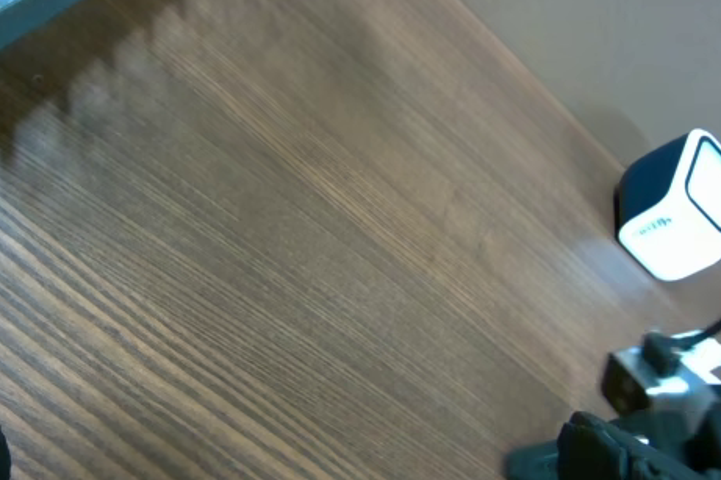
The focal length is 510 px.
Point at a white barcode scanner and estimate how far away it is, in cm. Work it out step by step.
Position in the image: (681, 188)
Edges: (653, 152), (710, 265)
Size in the image = sqrt((710 - 653)^2 + (265 - 152)^2) = 127 px
Real size: about 12.3 cm
Distance = focal length * real size / size in the image = 510 * 12.3 / 127 = 49.4 cm
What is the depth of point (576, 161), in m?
0.52
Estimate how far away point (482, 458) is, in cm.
27.5
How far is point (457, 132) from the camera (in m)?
0.41
